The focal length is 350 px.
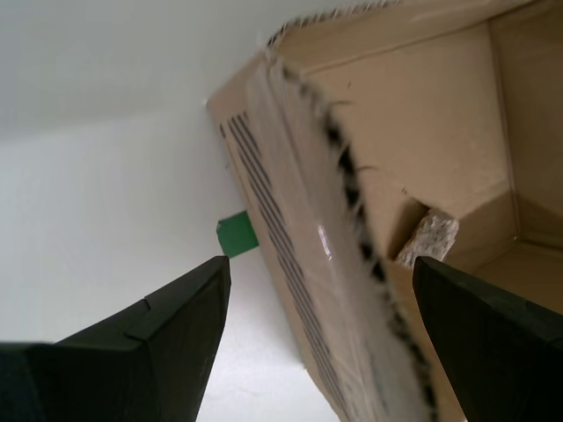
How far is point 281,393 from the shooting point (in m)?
0.247

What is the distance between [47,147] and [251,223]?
11.4 cm

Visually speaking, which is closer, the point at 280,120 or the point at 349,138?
the point at 280,120

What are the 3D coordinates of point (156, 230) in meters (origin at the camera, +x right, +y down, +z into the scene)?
(-0.077, 0.009, 0.196)

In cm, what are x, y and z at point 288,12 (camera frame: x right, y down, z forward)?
(-0.2, -12.3, 20.9)

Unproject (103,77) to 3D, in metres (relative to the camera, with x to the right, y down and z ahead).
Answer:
(-0.097, -0.071, 0.176)

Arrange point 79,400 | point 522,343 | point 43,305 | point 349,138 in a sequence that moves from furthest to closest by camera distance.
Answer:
point 349,138 > point 43,305 > point 522,343 > point 79,400

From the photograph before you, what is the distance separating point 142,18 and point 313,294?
0.546 feet

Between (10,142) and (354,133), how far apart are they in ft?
0.629

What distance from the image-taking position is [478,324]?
7.5cm

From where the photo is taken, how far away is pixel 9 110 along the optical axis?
16.3 centimetres

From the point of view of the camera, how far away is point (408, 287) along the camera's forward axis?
0.594ft

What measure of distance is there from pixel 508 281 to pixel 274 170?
9.27 inches

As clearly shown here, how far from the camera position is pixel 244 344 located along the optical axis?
0.753 ft

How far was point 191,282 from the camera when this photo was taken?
0.084 meters

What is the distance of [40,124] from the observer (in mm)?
168

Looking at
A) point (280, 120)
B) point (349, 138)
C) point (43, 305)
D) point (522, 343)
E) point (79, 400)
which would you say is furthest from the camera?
point (349, 138)

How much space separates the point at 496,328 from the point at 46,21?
0.717ft

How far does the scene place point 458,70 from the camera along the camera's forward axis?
0.260 m

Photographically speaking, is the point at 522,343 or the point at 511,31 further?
the point at 511,31

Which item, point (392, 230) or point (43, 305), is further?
point (392, 230)

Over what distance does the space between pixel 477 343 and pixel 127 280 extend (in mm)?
178

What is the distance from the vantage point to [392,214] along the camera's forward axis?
25.2cm
